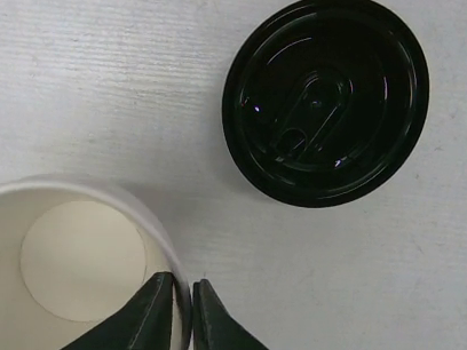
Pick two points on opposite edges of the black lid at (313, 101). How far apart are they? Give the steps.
Physical size ≈ 8.8 cm
Edges: (223, 101), (427, 101)
Apparent size = 427 − 223 = 204 px
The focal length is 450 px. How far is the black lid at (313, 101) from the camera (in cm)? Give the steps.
Depth = focal length × physical size / apparent size = 450 × 8.8 / 204 = 19.4 cm
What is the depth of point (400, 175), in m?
0.267
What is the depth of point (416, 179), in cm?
26.8
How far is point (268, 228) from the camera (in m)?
0.271
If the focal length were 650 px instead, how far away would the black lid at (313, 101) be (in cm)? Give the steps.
Depth = focal length × physical size / apparent size = 650 × 8.8 / 204 = 28.0 cm
